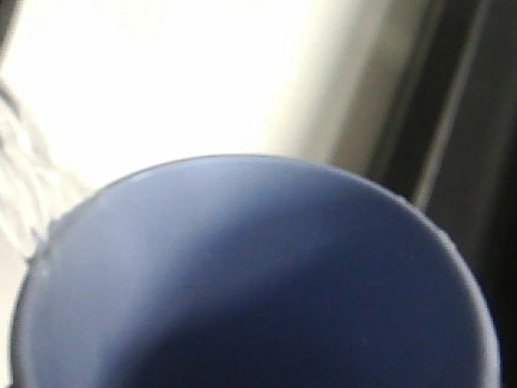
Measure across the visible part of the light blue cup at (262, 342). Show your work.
Actual size ≈ 7.0 cm
Edges: (11, 342), (496, 342)
Size in the image = 496 − 11 = 485 px
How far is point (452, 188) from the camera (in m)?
0.365
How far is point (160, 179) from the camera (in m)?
0.107
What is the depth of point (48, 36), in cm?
40.3
